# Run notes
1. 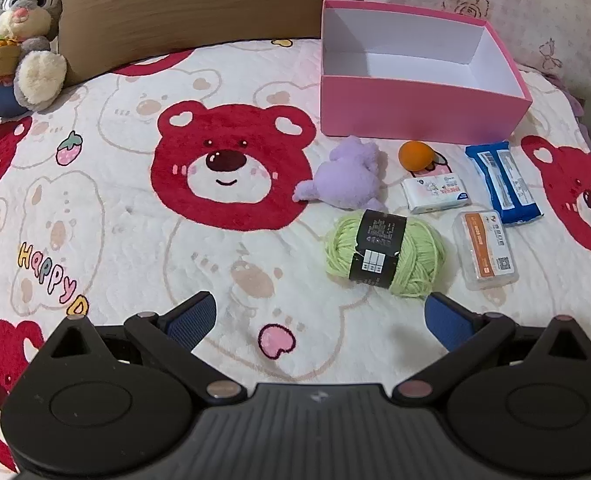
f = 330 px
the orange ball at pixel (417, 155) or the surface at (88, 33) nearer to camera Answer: the orange ball at pixel (417, 155)
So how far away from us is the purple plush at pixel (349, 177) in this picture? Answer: about 36.4 cm
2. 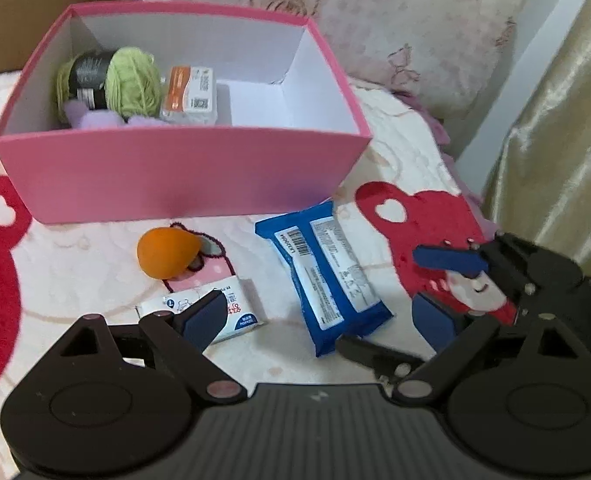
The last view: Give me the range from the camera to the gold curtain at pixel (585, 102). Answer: about 40.3 cm
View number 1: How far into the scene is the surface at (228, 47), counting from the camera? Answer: about 51.6 cm
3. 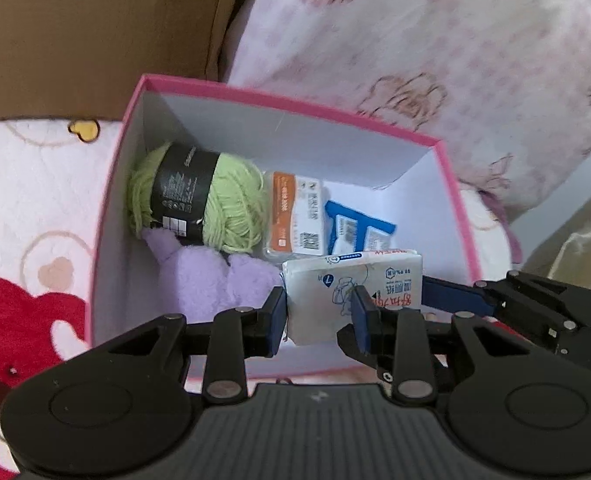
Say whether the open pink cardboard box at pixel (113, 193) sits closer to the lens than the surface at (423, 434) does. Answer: no
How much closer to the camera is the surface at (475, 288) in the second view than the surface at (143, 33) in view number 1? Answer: 13.5 cm
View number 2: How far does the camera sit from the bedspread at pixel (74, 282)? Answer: about 21.7 cm
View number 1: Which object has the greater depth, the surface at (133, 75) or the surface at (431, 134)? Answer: the surface at (133, 75)
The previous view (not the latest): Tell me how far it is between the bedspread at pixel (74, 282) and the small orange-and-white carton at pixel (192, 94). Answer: about 21.7 cm
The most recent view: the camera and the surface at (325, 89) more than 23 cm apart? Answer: yes
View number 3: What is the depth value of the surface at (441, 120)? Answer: about 34.7 cm
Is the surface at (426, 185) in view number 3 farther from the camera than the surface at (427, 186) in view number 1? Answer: no
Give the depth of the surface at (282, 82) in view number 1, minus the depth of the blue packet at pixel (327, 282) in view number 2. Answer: 20.8 cm
